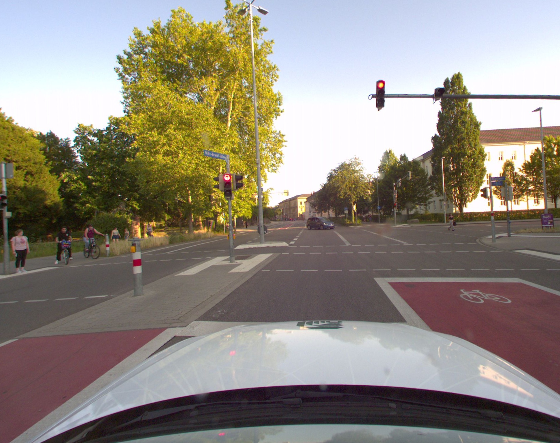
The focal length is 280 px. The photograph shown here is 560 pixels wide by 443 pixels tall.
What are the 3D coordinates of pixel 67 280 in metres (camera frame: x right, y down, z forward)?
(-6.47, 1.80, 9.73)

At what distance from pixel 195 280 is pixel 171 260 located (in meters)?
5.82

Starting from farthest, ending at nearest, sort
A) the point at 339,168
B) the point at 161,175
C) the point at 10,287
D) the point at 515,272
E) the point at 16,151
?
the point at 339,168 → the point at 16,151 → the point at 161,175 → the point at 10,287 → the point at 515,272

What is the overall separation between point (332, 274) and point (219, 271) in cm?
351

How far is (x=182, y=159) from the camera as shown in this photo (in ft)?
87.2

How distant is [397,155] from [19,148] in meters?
52.4

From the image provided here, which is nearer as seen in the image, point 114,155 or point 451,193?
point 451,193

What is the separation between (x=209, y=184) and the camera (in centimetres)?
2781

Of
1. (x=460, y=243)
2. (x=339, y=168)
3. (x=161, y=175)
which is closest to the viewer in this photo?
(x=460, y=243)

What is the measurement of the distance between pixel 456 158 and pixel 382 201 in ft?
44.3

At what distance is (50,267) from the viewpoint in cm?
1402

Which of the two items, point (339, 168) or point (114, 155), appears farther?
point (114, 155)

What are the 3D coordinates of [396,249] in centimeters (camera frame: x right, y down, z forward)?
(545, 127, 1236)

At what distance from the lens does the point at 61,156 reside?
51006 millimetres

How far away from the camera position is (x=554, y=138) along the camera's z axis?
35.5 meters

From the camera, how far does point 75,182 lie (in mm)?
46679

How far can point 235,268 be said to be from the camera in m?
9.03

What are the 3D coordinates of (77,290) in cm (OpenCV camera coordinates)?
(-503, 172, 789)

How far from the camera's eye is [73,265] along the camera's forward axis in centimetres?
1441

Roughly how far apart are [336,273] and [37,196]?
34131mm

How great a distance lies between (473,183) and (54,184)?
50.6 metres

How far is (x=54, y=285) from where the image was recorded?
8.92 meters

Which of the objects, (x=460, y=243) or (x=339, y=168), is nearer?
(x=460, y=243)
